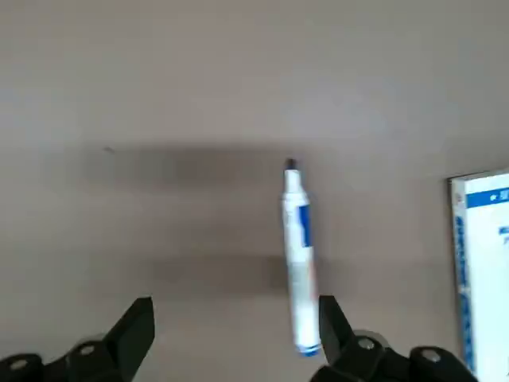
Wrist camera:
The marker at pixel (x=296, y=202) is how far from the camera, in centimeters? Roughly is fine. Just the number.
Answer: 20
Can you see if the marker is left of the fingertips?
Answer: nope
How much higher or lower than the tool line is the marker, as seen by the wrist camera, in centimeters? Roughly is fine.
Answer: up: 4
